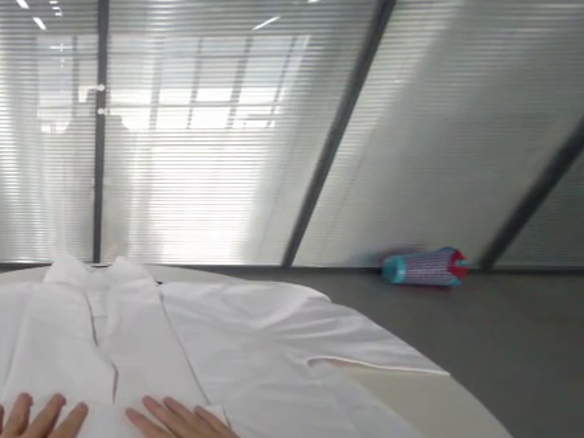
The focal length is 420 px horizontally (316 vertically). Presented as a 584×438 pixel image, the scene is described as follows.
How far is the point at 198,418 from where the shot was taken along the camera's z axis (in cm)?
39.2

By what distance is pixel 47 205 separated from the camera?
472.6cm

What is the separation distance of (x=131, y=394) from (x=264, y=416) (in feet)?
0.454

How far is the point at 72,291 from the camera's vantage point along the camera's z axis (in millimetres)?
593

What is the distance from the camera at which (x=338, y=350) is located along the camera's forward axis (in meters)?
0.604

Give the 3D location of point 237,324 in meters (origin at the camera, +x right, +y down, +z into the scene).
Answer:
(-0.057, 0.188, 0.609)

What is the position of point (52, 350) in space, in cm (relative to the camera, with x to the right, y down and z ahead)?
(-26.4, 20.3, 44.0)

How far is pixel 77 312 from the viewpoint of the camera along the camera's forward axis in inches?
21.23

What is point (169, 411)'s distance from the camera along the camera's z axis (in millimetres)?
387

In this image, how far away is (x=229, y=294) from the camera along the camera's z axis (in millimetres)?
710

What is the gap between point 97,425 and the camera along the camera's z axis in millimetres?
332

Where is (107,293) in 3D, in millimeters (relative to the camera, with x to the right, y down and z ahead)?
(-252, 137, 607)

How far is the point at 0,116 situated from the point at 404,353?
4046mm

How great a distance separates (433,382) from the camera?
59.7 centimetres
